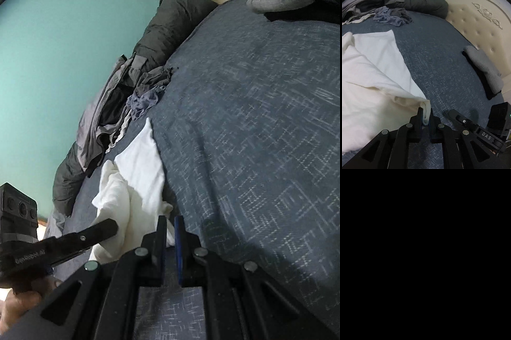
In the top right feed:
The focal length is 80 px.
Q: Any idea how far the blue bed sheet at pixel (438, 58) is from the folded grey garment at pixel (485, 68)?
A: About 254 millimetres.
Q: Would you say the blue bed sheet at pixel (438, 58) or the point at (463, 51) is farther from the camera?
A: The point at (463, 51).
Q: Need to know the nearer one: the white garment at pixel (363, 80) or the folded grey garment at pixel (485, 68).
A: The white garment.
Q: What's the camera depth reading for the point at (457, 128)?
A: About 194 millimetres.
Q: Which of these two is further from the camera: the point at (363, 55), the point at (458, 71)?
A: The point at (458, 71).
